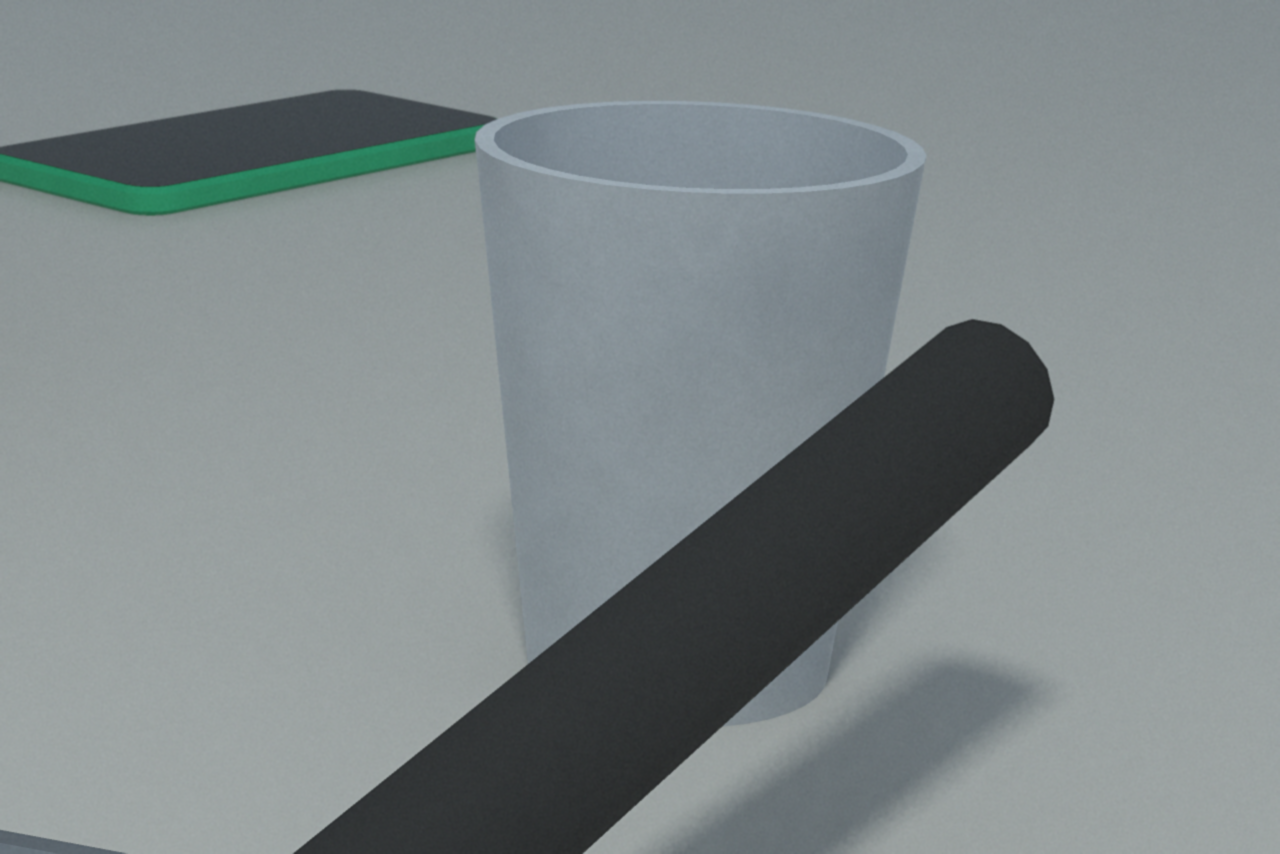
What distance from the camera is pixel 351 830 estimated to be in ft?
1.060

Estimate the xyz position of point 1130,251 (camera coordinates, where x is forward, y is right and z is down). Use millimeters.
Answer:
(808, 136, -49)

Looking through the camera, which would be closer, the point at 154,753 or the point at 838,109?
the point at 154,753

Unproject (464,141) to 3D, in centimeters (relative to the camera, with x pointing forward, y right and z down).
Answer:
(89.6, -5.4, -8.8)

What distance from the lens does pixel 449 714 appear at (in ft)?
1.564

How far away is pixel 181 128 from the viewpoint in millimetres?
881

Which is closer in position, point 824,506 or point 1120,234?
point 824,506

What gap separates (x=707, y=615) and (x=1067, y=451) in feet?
0.906

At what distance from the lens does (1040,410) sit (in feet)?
1.409

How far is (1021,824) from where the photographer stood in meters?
0.444

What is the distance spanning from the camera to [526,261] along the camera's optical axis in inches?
17.94

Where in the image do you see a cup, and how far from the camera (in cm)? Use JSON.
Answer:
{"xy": [678, 325], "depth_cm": 44.6}

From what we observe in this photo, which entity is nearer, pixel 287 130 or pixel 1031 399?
pixel 1031 399

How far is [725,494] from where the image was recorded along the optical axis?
45.8cm

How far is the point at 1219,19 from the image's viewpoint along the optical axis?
47.83 inches

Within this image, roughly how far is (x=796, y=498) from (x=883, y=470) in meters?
0.017

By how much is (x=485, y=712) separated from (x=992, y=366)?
0.375 feet

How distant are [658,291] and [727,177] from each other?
6.7cm
